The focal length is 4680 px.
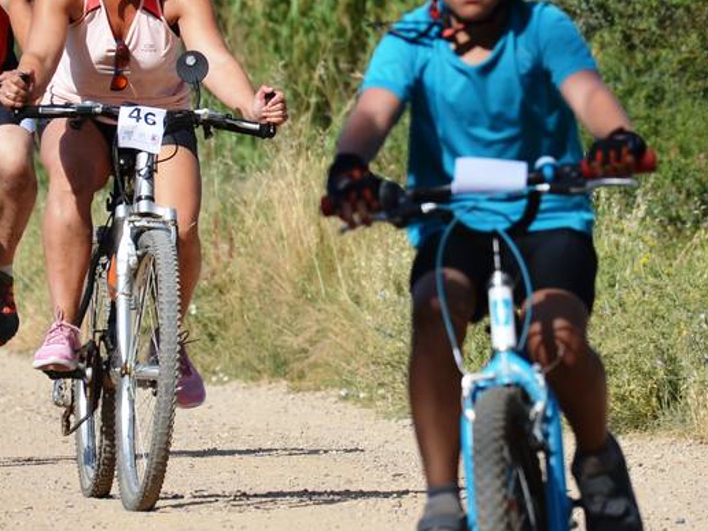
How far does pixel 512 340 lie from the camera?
9.52 meters

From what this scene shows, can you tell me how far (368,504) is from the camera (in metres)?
15.1

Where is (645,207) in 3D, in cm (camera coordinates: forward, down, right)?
(2441, -30, 152)

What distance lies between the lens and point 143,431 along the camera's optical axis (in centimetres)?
1481

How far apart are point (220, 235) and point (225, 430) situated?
6303 millimetres

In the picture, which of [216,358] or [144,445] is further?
[216,358]

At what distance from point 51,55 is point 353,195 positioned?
20.0 feet

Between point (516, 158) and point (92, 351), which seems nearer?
point (516, 158)

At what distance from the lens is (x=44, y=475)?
1690 cm

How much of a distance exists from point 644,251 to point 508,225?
11.8 m

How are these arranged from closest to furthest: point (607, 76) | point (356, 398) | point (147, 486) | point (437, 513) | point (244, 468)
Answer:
point (437, 513) → point (147, 486) → point (244, 468) → point (356, 398) → point (607, 76)

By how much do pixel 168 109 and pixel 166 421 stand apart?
4.24 feet

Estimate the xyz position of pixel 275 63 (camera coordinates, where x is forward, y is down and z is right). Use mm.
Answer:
(31837, -1372, -537)

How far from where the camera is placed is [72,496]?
51.5 ft

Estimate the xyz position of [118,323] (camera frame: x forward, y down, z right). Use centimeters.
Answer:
(1492, 18, -75)

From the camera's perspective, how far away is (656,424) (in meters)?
19.6

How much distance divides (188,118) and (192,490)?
1.58 meters

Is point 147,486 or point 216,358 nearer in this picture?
point 147,486

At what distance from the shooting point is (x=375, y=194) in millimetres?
9048

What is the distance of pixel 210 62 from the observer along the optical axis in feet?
49.0

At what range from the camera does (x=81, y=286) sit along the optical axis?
15695 millimetres

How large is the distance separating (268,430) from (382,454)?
198cm

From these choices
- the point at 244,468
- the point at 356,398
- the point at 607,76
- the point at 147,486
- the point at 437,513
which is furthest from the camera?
the point at 607,76
